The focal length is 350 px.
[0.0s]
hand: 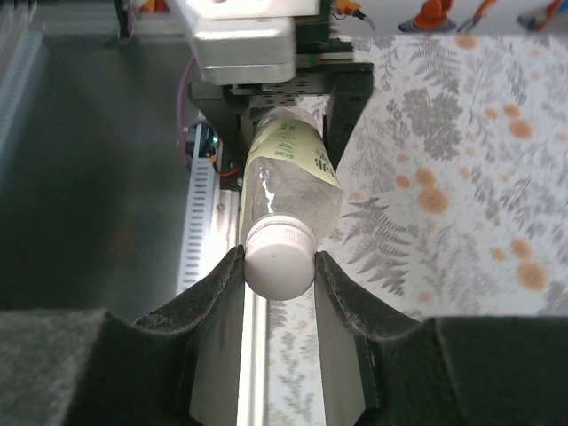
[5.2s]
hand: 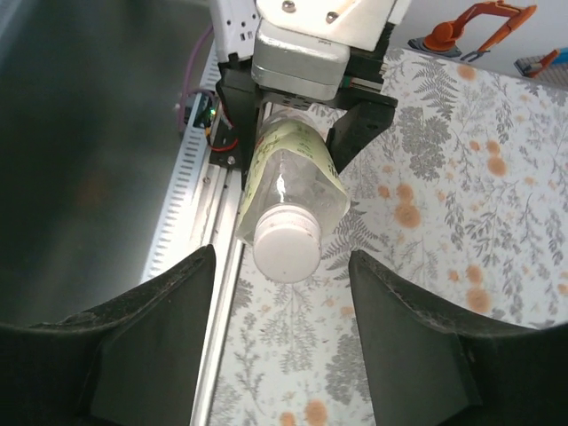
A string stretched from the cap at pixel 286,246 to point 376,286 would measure 5.3 cm.
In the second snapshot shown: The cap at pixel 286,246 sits 14.9 cm from the camera.
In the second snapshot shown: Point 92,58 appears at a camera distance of 59.5 cm.
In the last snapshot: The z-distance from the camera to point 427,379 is 6.5 cm.
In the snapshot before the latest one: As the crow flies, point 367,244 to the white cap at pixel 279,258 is 41.1 cm.
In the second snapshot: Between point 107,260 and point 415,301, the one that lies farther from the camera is point 107,260.
